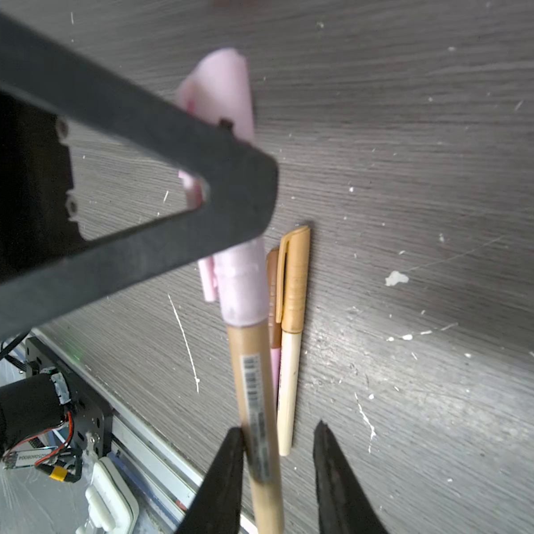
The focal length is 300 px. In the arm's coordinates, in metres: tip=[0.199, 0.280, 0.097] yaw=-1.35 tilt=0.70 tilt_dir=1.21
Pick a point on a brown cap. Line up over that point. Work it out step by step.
Brown cap: pixel (293, 268)
Going straight down, the gripper lands at: (278, 441)
Offset right in the picture ≈ -0.039 m (measured in the arm's xy plane; from this camera angle, the point appears right of the landing spot)
Offset up in the picture ≈ 0.044 m
Picture right, in the arm's axes = (cos(yaw), sin(yaw)) = (cos(-1.35), sin(-1.35)) = (0.219, -0.976)
Picture up, in the arm's axes = (-sin(yaw), cos(yaw)) = (0.976, 0.219)
Move = offset right · picture right + offset up · picture up = -0.039 · (0.219, -0.976) + 0.044 · (0.976, 0.219) = (0.034, 0.048) m
New position = tip + move = (0.199, 0.280) + (0.034, 0.048) = (0.233, 0.328) m
Length of the move = √(0.034² + 0.048²) = 0.059 m
Lined up before the move (within 0.02 m)? 0.059 ≥ 0.02, so no
